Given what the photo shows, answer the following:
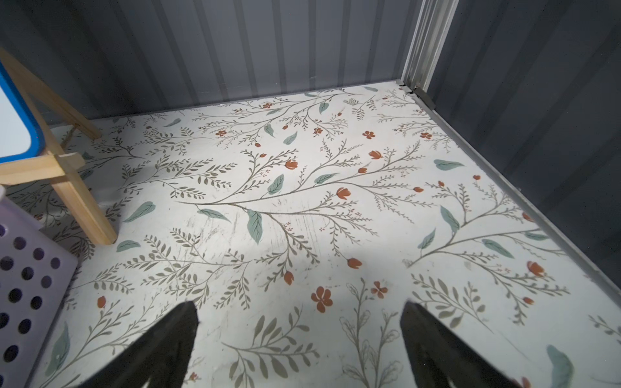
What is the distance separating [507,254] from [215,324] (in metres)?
0.257

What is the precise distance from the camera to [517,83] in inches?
10.73

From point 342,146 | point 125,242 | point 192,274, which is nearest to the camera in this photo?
point 192,274

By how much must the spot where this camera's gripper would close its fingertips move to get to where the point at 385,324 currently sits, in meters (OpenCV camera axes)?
(0.061, 0.043, 0.068)

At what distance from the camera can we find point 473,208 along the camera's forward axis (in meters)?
0.228

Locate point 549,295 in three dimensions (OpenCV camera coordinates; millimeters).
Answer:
(196, 77, 172)

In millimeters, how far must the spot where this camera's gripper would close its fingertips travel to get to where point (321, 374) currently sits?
83

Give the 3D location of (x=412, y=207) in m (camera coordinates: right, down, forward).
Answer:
(0.117, 0.016, 0.232)

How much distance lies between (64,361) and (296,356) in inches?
6.59

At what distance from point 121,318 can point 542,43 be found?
1.598ft

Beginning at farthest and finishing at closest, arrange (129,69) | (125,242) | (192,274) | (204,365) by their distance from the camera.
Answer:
(129,69)
(125,242)
(192,274)
(204,365)

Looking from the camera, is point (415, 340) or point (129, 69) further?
point (129, 69)

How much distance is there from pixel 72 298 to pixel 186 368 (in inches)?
7.04

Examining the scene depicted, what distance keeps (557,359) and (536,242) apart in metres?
0.094

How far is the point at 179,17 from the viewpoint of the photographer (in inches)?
12.49

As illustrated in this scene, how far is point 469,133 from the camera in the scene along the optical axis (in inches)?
13.69

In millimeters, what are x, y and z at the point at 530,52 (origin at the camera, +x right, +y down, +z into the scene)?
(268, -152, 255)

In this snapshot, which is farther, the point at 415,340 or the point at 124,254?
the point at 124,254

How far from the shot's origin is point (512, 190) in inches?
10.53

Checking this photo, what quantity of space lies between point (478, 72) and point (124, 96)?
1.881 ft

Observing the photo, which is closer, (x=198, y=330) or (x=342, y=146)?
(x=198, y=330)

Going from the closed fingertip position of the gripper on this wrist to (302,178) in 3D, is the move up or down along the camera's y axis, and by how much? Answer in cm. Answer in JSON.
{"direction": "up", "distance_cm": 6.5}

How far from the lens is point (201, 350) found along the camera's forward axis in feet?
0.518

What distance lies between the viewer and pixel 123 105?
1.266ft

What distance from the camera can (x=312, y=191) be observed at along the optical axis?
0.829 feet

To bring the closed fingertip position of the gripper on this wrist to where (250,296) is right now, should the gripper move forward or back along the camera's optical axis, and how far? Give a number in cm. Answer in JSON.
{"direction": "forward", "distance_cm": 8.5}

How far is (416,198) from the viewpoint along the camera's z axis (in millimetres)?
240
